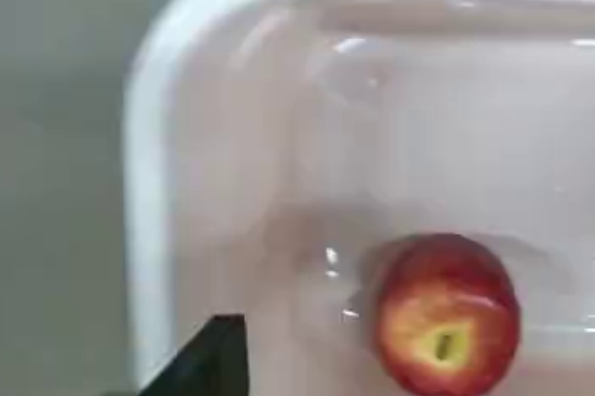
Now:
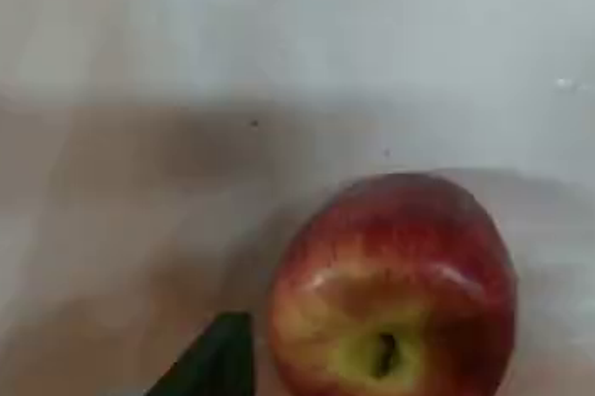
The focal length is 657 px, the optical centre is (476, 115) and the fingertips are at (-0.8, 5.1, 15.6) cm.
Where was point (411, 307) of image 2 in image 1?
[466, 321]
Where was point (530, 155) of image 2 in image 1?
[526, 230]
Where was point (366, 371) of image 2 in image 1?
[434, 356]
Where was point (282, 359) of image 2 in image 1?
[384, 346]
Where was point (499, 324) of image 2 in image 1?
[511, 333]
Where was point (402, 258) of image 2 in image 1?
[463, 292]
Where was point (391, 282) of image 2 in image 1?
[456, 305]
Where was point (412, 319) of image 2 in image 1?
[465, 327]
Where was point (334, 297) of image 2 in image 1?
[420, 311]
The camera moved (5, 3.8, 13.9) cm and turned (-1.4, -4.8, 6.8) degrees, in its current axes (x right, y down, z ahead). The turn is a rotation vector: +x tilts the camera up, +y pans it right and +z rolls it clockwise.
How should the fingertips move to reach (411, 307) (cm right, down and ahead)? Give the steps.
Match in image 1: (466, 321)
Lens distortion: small
With the camera's turn undone = (466, 321) rotated by (1.4, 4.8, -6.8) degrees = (544, 301)
Shift in x = 544 - 411 = 133 px
Pixels from centre = 544 - 476 = 68 px
Depth = (focal length × move right - pixels from centre × move ahead) / shift = (657 × 5 - 68 × 13.9) / 133 = (3285 - 945.2) / 133 = 2339.8 / 133 = 17.6 cm
Right of the camera = (x - centre x) × depth / focal length = (411 - 476) × 17.6 / 657 = -1.7 cm
Down from the camera = (y - centre y) × depth / focal length = (307 - 115) × 17.6 / 657 = 5.1 cm
Offset = (right, down, depth) - fingertips = (-1.7, 5.1, 17.6) - (-0.8, 5.1, 15.6) = (-0.9, 0.0, 2.0) cm
Between the fingers? no
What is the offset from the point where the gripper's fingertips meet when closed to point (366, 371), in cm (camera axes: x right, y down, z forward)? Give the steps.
Match in image 1: (434, 356)
Lens distortion: small
With the camera's turn undone = (434, 356) rotated by (1.4, 4.8, -6.8) degrees = (517, 338)
Shift in x = 517 - 366 = 151 px
Pixels from centre = 517 - 476 = 41 px
Depth = (focal length × move right - pixels from centre × move ahead) / shift = (657 × 5 - 41 × 13.9) / 151 = (3285 - 569.9) / 151 = 2715.1 / 151 = 18.0 cm
Right of the camera = (x - centre x) × depth / focal length = (366 - 476) × 18.0 / 657 = -3.0 cm
Down from the camera = (y - centre y) × depth / focal length = (371 - 115) × 18.0 / 657 = 7.0 cm
Offset = (right, down, depth) - fingertips = (-3.0, 7.0, 18.0) - (-0.8, 5.1, 15.6) = (-2.2, 1.9, 2.4) cm
Between the fingers? no
